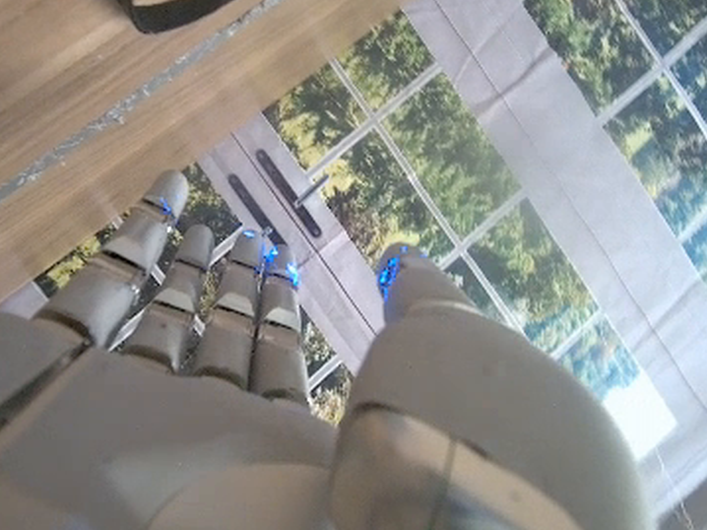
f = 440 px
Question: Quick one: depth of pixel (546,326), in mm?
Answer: 656 millimetres.

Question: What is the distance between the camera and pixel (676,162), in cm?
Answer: 71.3 centimetres.

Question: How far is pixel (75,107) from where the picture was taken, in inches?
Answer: 8.7 inches.

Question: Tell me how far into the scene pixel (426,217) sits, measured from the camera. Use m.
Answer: 0.606 metres.

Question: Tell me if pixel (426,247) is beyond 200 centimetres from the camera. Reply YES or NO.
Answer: NO.

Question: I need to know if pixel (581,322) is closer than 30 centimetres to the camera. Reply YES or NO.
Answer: NO.

